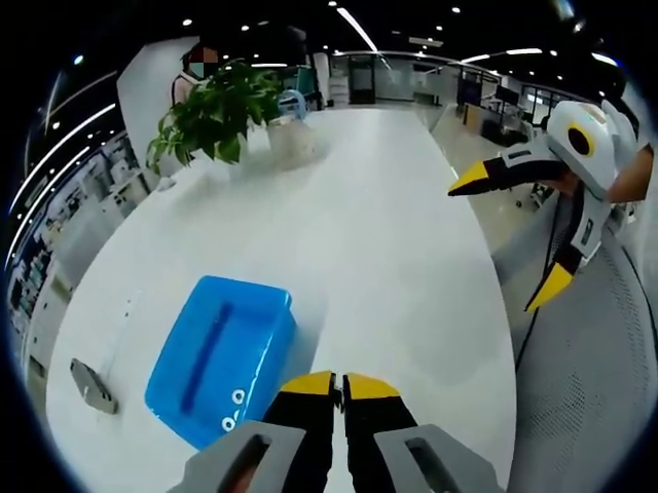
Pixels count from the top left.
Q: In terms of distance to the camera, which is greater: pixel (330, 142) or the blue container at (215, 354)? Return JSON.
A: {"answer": "pixel (330, 142)"}
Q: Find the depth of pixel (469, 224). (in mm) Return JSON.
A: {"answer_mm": 317}
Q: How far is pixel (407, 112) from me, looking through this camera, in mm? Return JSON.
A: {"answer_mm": 1073}
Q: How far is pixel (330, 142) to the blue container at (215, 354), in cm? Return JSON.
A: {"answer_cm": 68.7}
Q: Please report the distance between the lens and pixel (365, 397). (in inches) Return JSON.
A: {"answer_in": 3.1}
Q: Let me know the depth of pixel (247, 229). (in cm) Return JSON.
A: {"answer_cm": 35.5}
